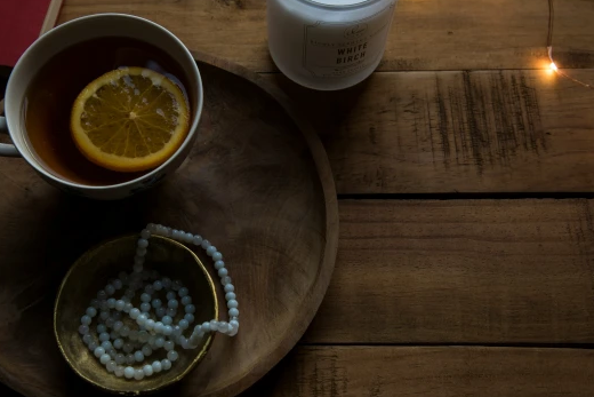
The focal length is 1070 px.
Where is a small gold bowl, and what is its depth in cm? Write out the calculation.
Position in the image: (97, 280)
Edges: (63, 355), (198, 257)
Span in pixels = √((198 − 63)² + (355 − 257)²) = 167 px
Physical span ≈ 9.5 cm
Distance from the camera = focal length × physical span ÷ span in pixels = 1070 × 9.5 ÷ 167 = 60.9 cm
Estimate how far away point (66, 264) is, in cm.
62.8
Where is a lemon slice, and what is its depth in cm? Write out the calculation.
Position in the image: (130, 119)
Edges: (72, 129), (189, 109)
Span in pixels = √((189 − 72)² + (129 − 109)²) = 119 px
Physical span ≈ 6.8 cm
Distance from the camera = focal length × physical span ÷ span in pixels = 1070 × 6.8 ÷ 119 = 61.1 cm
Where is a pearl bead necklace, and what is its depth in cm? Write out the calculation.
Position in the image: (151, 314)
Edges: (96, 357), (223, 257)
Span in pixels = √((223 − 96)² + (357 − 257)²) = 162 px
Physical span ≈ 9.2 cm
Distance from the camera = focal length × physical span ÷ span in pixels = 1070 × 9.2 ÷ 162 = 60.8 cm
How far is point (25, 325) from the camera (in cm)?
61.6
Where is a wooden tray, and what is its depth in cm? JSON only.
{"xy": [206, 196], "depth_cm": 64.2}
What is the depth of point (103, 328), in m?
0.614
